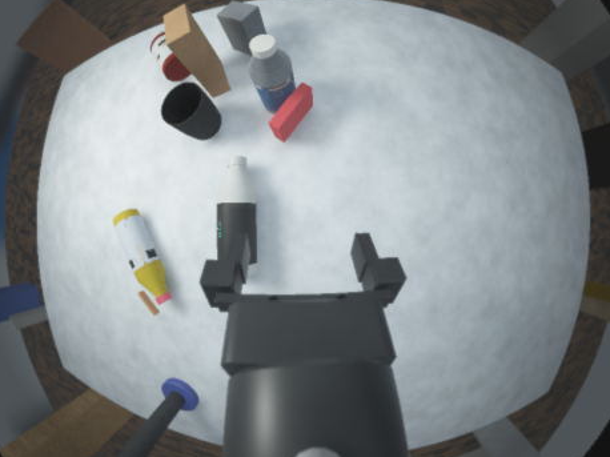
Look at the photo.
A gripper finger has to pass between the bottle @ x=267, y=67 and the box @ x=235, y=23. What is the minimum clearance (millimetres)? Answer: 85 millimetres
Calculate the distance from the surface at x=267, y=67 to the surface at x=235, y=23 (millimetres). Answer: 150 millimetres
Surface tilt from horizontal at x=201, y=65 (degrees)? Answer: 90°
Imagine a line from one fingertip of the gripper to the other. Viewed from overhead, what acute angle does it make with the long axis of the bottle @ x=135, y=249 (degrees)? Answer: 59°
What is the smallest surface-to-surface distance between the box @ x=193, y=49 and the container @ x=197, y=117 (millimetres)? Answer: 16 millimetres
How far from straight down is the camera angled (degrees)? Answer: 3°
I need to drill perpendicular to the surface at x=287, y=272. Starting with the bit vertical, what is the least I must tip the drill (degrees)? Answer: 0°
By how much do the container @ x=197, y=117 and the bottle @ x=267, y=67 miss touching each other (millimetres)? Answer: 73 millimetres
